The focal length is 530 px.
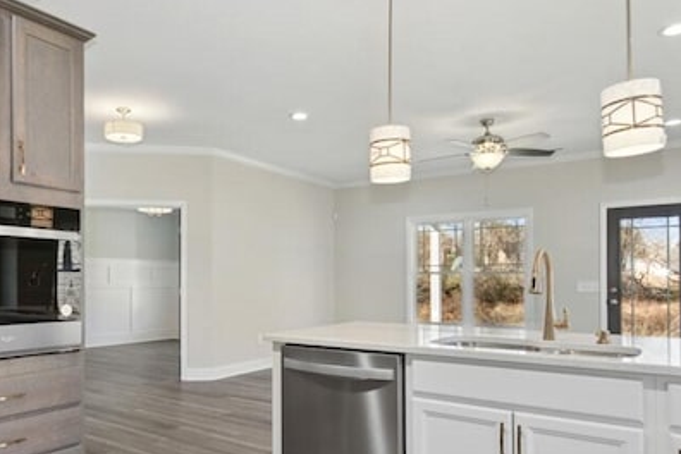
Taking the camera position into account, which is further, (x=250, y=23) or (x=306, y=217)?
(x=306, y=217)

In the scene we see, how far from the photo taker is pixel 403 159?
275 centimetres

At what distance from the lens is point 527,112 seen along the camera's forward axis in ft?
17.3

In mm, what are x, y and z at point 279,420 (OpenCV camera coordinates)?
(-303, 957, 2524)

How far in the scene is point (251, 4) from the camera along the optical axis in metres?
3.09

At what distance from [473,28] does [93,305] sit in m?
7.34

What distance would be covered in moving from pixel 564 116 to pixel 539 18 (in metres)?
2.16

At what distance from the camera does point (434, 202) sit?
25.4 feet

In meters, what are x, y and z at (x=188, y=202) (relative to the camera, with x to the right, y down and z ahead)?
(-1.76, -0.28, 6.00)

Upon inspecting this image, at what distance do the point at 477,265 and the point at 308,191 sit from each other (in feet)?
8.48

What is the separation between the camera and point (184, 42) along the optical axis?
3.50 meters

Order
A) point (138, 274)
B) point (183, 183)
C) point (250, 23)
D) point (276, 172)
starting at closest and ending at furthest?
1. point (250, 23)
2. point (183, 183)
3. point (276, 172)
4. point (138, 274)

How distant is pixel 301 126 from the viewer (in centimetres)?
547

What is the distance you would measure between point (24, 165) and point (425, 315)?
6240 millimetres

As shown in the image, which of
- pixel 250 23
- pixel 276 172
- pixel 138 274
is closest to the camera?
pixel 250 23

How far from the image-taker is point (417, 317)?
7837 millimetres

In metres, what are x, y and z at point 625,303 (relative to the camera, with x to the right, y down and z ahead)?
(3.26, 0.92, 6.59)

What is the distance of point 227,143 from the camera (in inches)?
236

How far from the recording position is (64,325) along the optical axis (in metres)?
2.48

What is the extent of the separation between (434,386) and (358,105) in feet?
10.6

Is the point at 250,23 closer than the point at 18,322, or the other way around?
the point at 18,322

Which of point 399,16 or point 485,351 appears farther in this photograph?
point 399,16

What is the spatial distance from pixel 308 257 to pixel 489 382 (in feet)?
19.2
